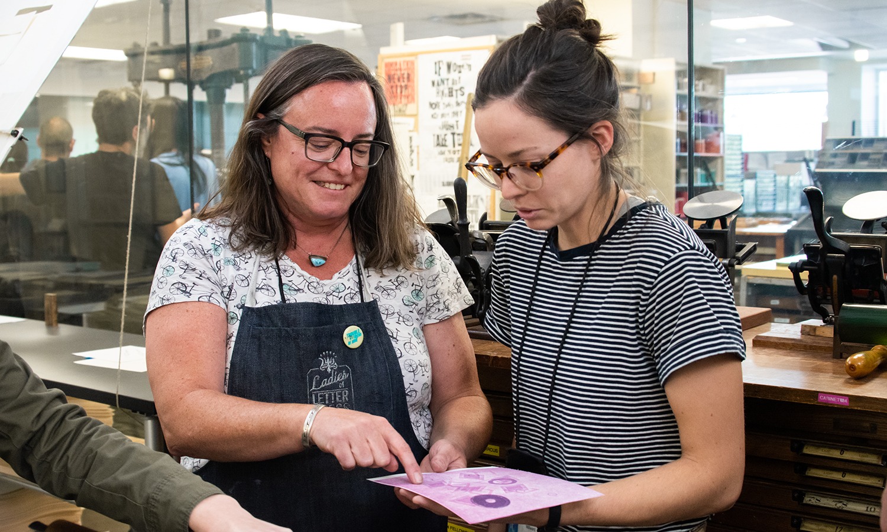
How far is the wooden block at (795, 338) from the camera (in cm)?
245.1
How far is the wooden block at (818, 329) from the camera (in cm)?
247.9
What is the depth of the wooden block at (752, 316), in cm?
286.3
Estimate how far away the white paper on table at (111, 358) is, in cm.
284.0
